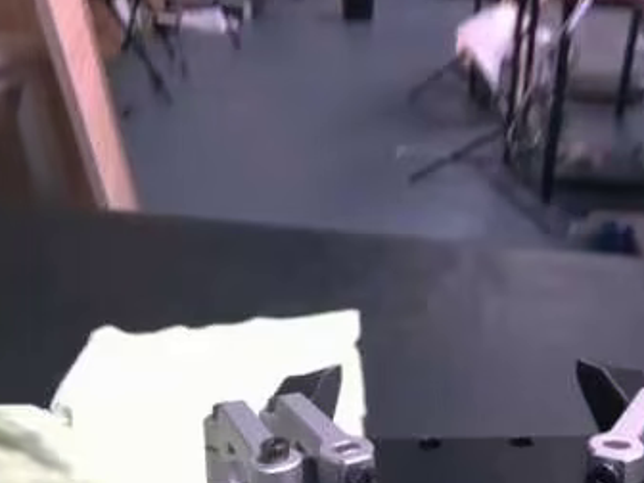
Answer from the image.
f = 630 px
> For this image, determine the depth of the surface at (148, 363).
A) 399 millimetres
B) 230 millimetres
A
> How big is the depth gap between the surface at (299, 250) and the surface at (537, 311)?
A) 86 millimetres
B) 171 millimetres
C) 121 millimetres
A
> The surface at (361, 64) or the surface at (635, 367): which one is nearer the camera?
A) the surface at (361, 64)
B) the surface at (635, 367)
B
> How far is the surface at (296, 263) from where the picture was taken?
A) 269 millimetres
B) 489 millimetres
B
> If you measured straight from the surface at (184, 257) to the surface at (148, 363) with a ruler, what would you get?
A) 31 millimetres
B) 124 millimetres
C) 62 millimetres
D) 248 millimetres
B
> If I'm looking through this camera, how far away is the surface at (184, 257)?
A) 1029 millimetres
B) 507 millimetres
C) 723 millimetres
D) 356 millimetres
B
